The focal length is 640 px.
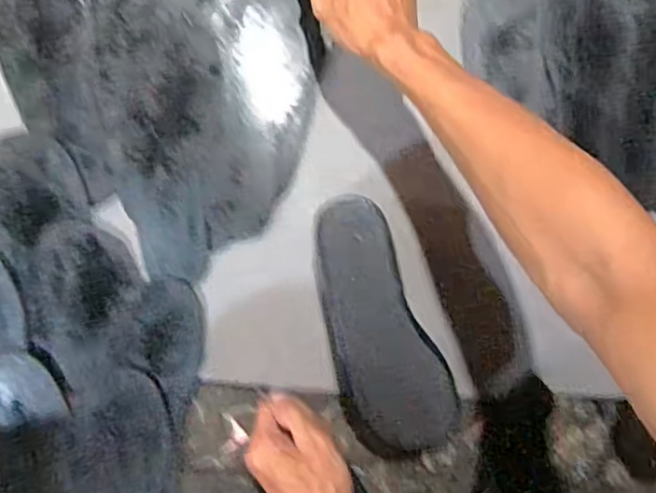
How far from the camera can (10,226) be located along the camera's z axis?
2.117ft

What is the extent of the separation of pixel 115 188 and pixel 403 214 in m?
0.287

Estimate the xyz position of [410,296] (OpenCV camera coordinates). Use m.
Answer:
(0.083, 0.050, 0.635)

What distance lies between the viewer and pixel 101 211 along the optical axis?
2.131 feet

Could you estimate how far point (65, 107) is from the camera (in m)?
0.639

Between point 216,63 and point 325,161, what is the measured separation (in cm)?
14.1

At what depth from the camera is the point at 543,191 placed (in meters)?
0.410

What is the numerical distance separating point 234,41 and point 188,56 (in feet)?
0.156

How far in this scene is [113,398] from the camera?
661 mm

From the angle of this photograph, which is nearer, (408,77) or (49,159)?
(408,77)

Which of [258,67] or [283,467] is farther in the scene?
[258,67]

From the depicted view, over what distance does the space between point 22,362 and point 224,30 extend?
15.28 inches

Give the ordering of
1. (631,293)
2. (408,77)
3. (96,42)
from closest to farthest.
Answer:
(631,293) < (408,77) < (96,42)

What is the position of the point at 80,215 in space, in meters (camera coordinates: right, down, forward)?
(-0.246, -0.030, 0.649)

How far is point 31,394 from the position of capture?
65.3 centimetres

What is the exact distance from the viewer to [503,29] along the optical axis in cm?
65.5

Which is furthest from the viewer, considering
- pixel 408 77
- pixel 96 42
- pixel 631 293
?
pixel 96 42

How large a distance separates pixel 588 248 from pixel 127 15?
0.486 m

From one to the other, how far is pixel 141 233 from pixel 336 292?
8.54 inches

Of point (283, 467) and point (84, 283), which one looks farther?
point (84, 283)

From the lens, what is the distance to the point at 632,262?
0.364m

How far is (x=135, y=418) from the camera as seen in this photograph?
2.175ft

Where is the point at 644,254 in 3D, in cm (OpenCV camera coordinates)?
(18.3, 0.5, 36.3)
